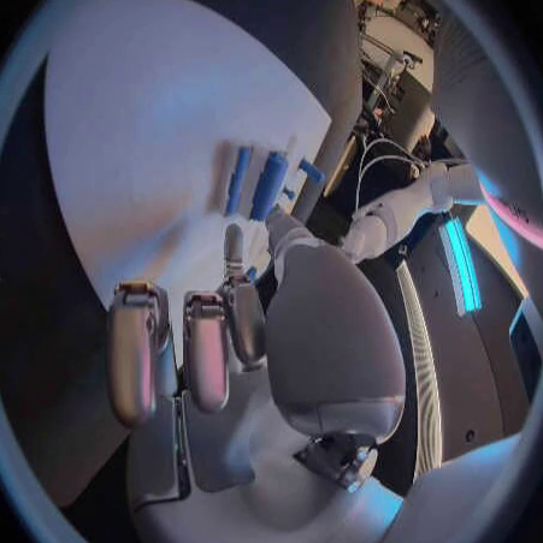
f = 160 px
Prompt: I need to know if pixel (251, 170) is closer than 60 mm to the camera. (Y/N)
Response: N

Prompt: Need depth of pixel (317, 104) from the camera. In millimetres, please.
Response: Approximately 186 mm.

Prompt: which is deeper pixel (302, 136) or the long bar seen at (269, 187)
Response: Pixel (302, 136), it's more distant.

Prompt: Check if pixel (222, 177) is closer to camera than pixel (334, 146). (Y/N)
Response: Y

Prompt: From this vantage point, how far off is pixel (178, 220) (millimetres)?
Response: Roughly 109 mm from the viewpoint.

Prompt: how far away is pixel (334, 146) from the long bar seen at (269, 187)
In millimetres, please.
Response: Approximately 404 mm.

